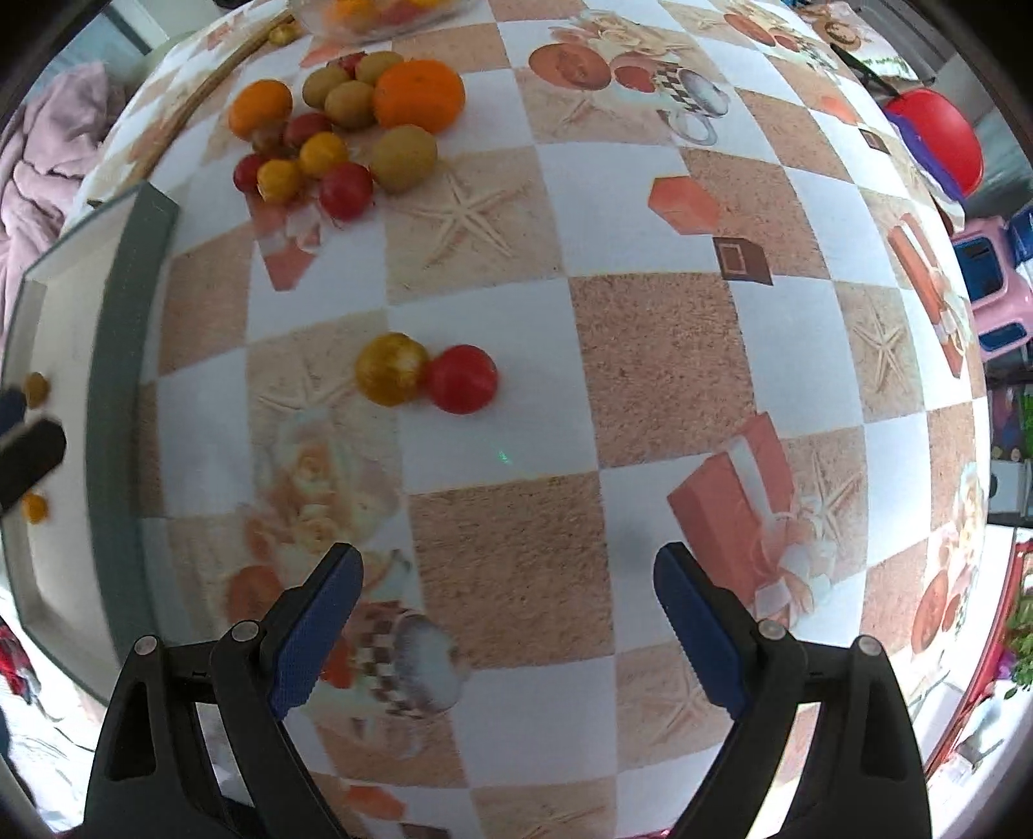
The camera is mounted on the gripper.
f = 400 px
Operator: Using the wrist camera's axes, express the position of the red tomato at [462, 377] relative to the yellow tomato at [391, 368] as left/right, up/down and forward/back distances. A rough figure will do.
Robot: Right: 0.02 meters, down: 0.00 meters, forward: 0.00 meters
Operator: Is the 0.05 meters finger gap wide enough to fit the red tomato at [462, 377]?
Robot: Yes
